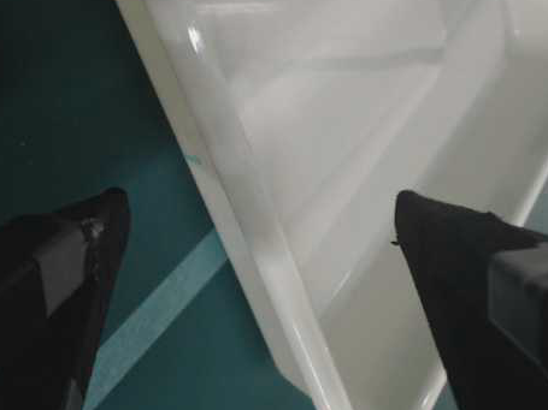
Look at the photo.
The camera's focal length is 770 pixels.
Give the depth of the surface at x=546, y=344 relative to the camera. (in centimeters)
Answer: about 10.4 centimeters
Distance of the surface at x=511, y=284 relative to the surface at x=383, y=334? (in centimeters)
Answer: about 17.1 centimeters
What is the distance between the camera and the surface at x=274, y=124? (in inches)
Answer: about 10.3 inches
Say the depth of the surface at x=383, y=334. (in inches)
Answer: about 11.0 inches
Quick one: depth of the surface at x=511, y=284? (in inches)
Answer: about 4.4 inches
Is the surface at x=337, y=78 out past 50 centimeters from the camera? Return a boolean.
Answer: false
